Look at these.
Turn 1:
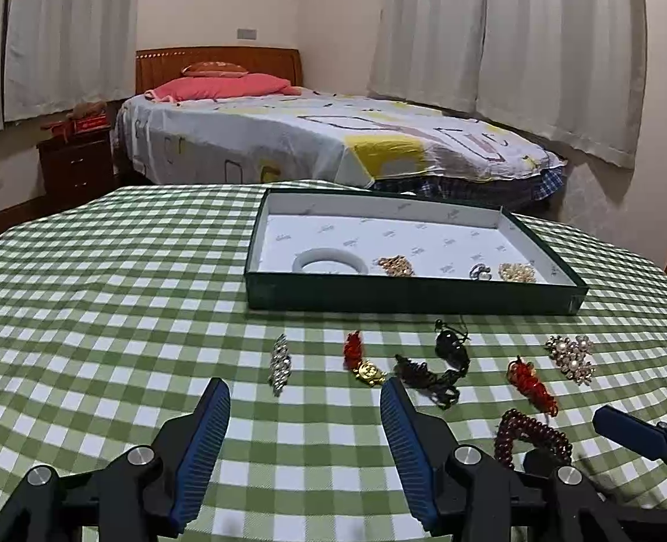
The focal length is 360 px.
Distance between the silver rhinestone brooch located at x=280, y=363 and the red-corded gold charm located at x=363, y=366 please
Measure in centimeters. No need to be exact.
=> 5
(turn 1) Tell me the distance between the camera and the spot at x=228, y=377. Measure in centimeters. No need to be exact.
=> 21
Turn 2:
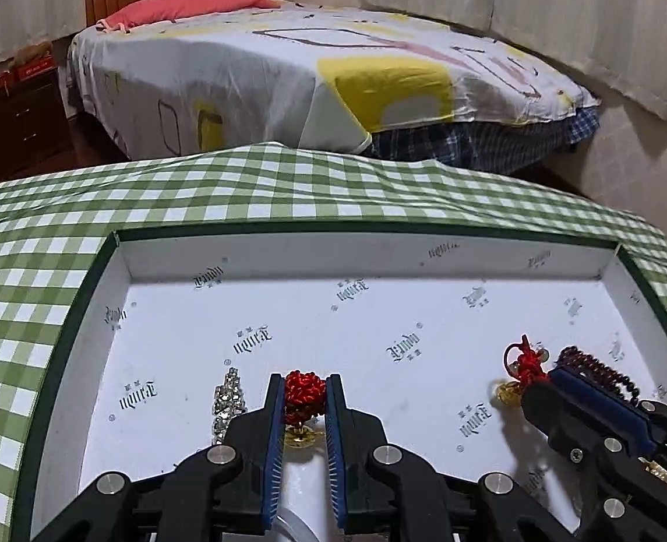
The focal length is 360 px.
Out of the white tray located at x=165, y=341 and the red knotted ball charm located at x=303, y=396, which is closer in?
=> red knotted ball charm
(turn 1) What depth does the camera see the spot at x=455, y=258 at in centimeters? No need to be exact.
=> 39
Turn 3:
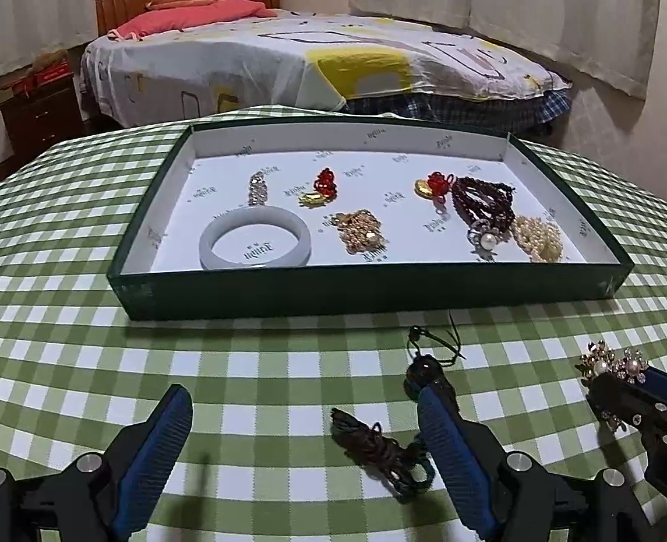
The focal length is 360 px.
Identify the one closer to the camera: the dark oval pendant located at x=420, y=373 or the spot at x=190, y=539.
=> spot at x=190, y=539
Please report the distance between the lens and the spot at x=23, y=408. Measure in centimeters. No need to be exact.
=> 12
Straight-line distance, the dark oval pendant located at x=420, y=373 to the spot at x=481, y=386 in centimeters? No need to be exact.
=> 4
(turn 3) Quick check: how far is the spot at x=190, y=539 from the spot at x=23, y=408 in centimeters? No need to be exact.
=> 12
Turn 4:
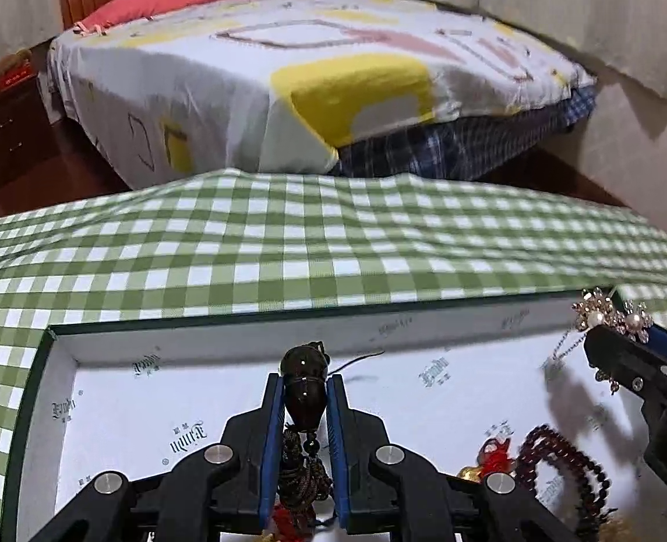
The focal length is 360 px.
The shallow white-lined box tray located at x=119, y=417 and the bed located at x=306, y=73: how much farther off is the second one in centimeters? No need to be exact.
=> 16
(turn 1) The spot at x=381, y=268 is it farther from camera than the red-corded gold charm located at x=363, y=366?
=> Yes
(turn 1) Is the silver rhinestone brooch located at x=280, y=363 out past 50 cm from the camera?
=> No
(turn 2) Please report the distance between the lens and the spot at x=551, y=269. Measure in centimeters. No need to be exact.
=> 21
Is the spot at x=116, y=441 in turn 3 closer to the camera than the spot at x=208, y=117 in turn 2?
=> Yes
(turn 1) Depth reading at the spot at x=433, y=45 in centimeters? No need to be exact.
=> 172
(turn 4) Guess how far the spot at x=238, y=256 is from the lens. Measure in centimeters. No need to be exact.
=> 22
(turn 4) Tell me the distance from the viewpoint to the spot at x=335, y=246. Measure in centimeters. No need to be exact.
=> 24
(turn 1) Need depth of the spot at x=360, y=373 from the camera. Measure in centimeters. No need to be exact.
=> 22
